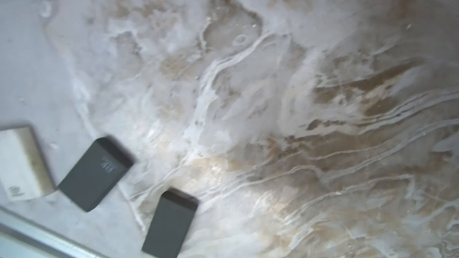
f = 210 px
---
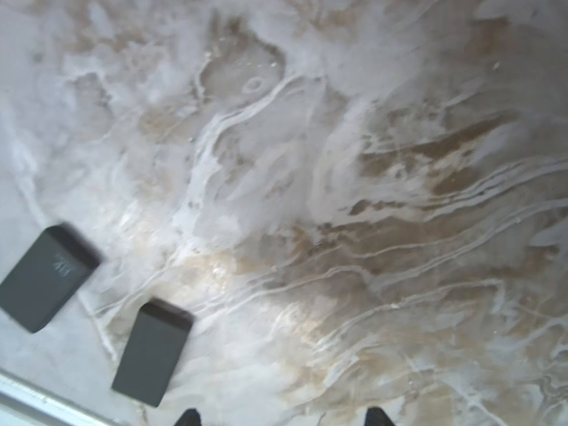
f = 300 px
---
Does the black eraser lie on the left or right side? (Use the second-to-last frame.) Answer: Left.
